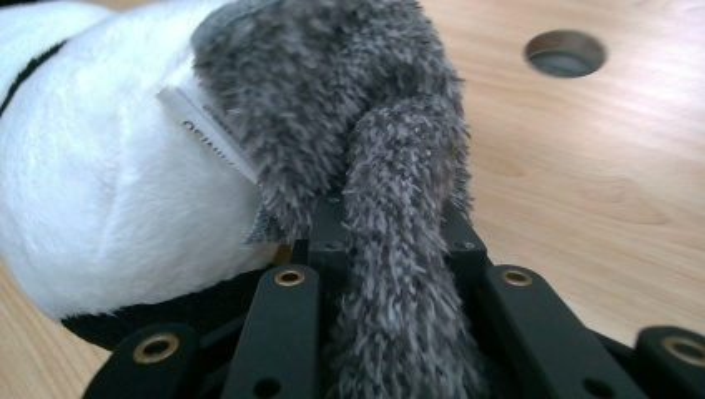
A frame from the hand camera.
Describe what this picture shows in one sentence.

A black robotic gripper is at a fuzzy grey part of a plush item, next to a soft white and black plush shape with a small white tag, on a wooden surface.

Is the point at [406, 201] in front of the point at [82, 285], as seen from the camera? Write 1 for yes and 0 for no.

1

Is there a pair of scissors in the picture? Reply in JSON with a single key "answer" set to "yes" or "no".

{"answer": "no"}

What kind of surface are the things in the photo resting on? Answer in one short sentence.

They are on a light wood-grain tabletop with a round hole in it.

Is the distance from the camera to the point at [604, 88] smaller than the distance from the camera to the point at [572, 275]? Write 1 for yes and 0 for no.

0

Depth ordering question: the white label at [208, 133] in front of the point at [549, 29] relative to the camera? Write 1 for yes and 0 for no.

1

